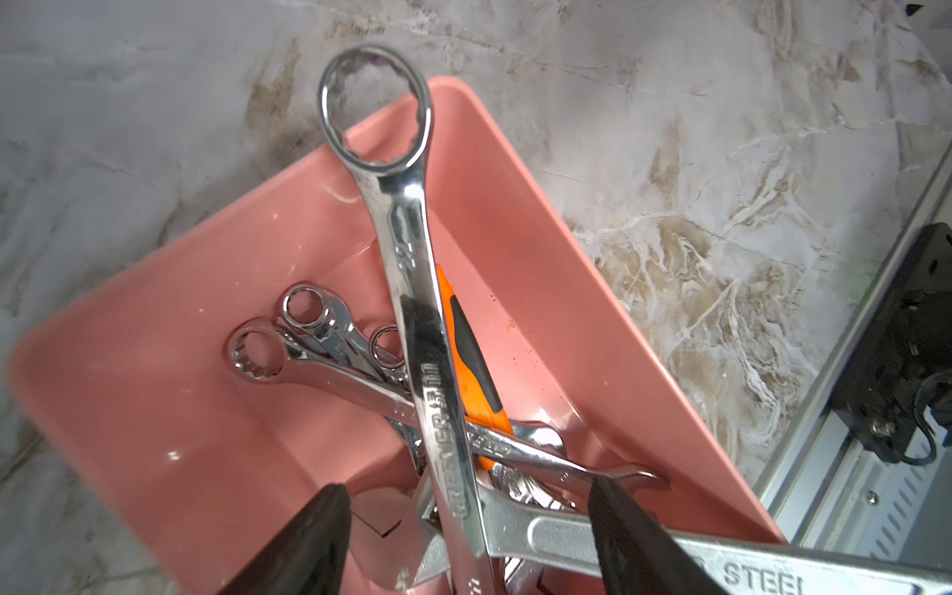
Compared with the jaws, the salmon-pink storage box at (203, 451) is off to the left.
